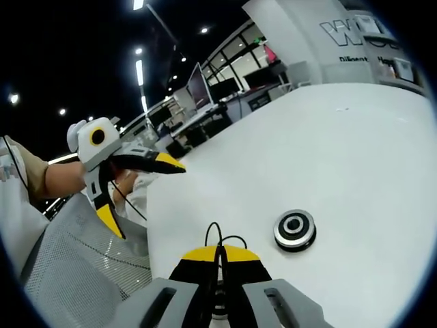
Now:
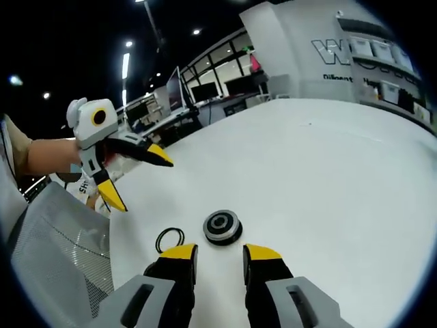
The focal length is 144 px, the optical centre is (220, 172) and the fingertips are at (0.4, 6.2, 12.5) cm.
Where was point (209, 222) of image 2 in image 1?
[281, 224]
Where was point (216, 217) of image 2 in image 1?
[288, 219]
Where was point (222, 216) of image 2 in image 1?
[293, 217]
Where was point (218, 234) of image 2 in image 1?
[291, 239]
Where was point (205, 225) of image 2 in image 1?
[276, 228]
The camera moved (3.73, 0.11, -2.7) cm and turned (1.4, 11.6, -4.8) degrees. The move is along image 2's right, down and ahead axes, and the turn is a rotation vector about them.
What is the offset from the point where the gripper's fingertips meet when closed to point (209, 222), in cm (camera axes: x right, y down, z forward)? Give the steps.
Match in image 1: (281, 224)
Lens distortion: too large to triangulate
Depth by eye ≈ 16.2 cm
Right of the camera ≈ -1.2 cm
Down from the camera ≈ 5.8 cm
From the fingertips = (right, down, depth) − fingertips = (-1.2, 5.8, 16.2) − (0.4, 6.2, 12.5) = (-1.6, -0.4, 3.7) cm
Is that point where the fingertips would close? no
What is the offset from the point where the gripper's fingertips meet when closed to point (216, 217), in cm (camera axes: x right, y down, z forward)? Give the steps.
Match in image 1: (288, 219)
Lens distortion: too large to triangulate
Depth by eye ≈ 16.3 cm
Right of the camera = (x − centre x) × depth ÷ focal length = (216 − 220) × 16.3 ÷ 144 = -0.5 cm
Down from the camera = (y − centre y) × depth ÷ focal length = (217 − 172) × 16.3 ÷ 144 = 5.1 cm
From the fingertips = (right, down, depth) − fingertips = (-0.5, 5.1, 16.3) − (0.4, 6.2, 12.5) = (-0.9, -1.1, 3.8) cm
Is that point where the fingertips would close? no
